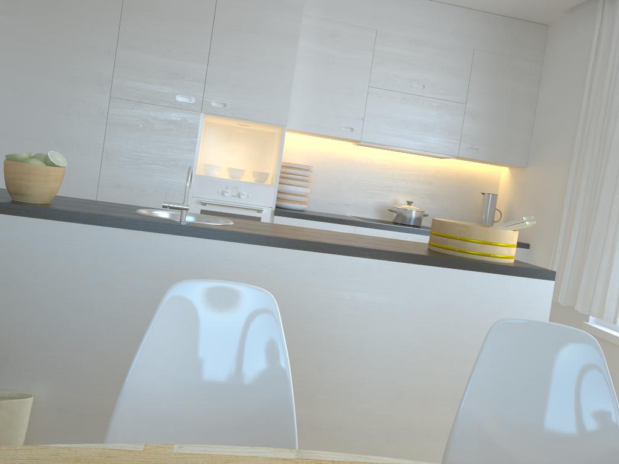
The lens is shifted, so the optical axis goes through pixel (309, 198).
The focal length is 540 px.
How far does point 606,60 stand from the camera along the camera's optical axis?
11.5 feet

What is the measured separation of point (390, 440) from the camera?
6.90 ft

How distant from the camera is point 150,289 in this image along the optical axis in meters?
1.92

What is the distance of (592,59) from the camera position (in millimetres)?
3614

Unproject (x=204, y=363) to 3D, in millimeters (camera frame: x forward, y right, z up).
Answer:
(1242, -245, -384)

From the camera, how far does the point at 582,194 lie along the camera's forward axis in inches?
138

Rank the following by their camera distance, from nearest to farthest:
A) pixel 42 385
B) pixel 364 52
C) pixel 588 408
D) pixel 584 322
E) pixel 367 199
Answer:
pixel 588 408
pixel 42 385
pixel 584 322
pixel 364 52
pixel 367 199

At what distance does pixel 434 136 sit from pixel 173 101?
199cm

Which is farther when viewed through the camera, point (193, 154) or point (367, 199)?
point (367, 199)

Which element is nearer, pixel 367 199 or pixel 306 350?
pixel 306 350

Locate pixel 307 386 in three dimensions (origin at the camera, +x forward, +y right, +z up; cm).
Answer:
(204, -1, -72)

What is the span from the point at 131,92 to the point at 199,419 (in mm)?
2832

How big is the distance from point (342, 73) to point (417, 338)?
8.02 ft

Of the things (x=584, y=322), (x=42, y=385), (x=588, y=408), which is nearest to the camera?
(x=588, y=408)

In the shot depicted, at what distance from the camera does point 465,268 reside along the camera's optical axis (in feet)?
6.97

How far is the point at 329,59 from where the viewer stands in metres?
4.01

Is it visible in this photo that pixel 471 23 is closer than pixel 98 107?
No

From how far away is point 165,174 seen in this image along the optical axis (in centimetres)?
365

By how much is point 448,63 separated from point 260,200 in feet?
5.99

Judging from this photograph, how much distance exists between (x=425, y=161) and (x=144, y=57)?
7.92 feet

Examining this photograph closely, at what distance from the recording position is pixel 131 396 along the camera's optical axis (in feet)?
3.84

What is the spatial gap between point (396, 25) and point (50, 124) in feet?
8.44

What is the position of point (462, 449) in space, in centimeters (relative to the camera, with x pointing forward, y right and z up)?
(129, 37, -61)
